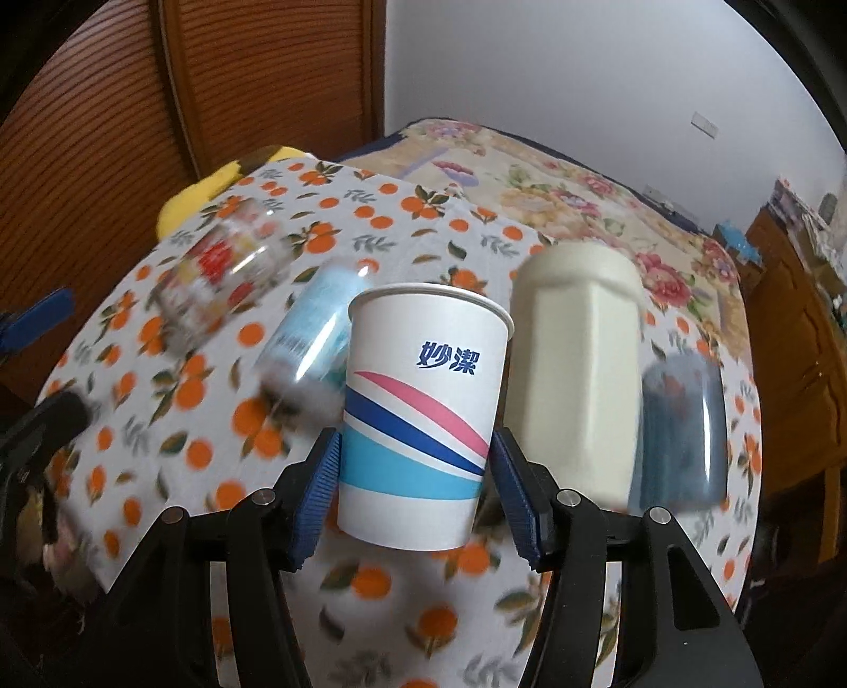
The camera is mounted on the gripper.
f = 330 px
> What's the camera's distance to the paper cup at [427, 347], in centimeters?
10.0 centimeters
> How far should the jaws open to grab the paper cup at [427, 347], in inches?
2.0 inches
